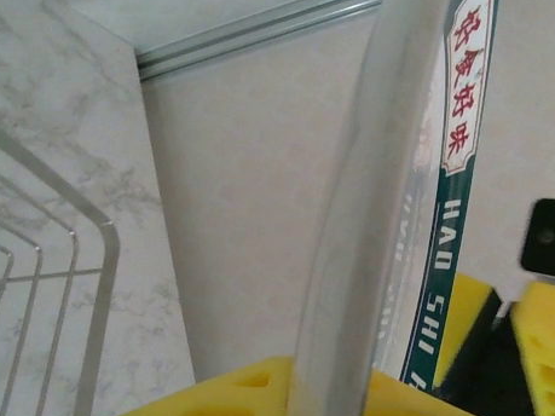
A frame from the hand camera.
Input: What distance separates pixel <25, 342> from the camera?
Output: 40.3cm
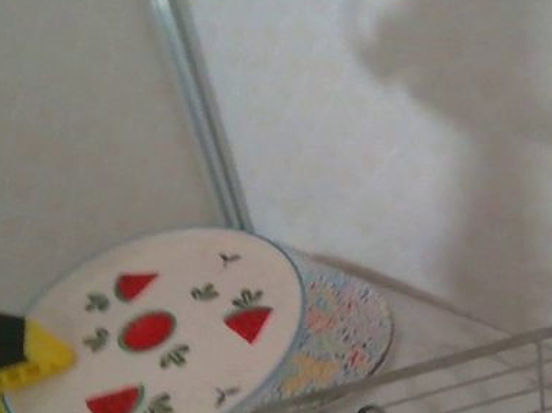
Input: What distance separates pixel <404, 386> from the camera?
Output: 60.4cm
